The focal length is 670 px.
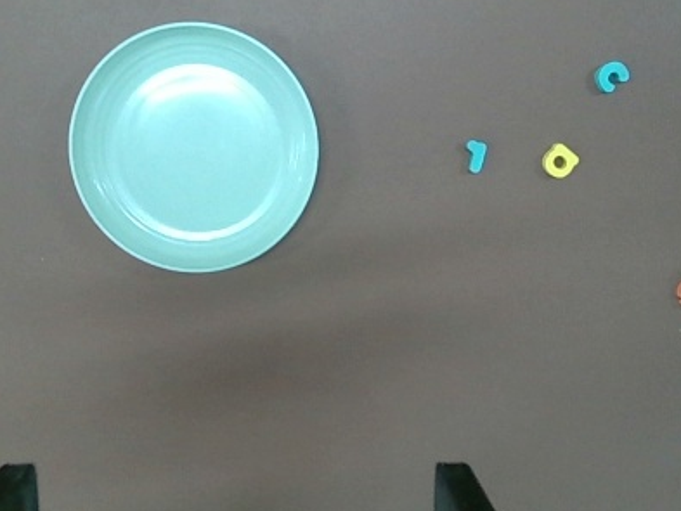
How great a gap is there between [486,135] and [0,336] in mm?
449

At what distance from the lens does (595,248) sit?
0.60 metres

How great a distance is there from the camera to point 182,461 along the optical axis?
602 millimetres

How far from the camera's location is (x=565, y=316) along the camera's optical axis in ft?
2.00

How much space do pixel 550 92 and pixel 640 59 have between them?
0.257ft

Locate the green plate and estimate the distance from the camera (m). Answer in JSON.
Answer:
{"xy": [194, 148], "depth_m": 0.537}

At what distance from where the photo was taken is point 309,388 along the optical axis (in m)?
0.60

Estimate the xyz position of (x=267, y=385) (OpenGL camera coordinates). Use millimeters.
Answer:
(-65, -114, -594)

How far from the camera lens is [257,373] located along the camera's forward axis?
59.1cm

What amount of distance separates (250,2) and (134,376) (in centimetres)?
33.2

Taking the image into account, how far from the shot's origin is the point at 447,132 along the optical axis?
563mm

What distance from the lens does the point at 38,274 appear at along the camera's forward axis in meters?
0.55

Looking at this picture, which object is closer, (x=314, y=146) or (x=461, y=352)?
(x=314, y=146)

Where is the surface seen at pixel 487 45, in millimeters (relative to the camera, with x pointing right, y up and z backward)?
(119, 171, -552)

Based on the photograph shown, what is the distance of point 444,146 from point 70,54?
0.32 m

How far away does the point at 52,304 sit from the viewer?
0.56m

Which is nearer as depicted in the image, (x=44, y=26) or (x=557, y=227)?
(x=44, y=26)

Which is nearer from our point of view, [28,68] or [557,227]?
[28,68]
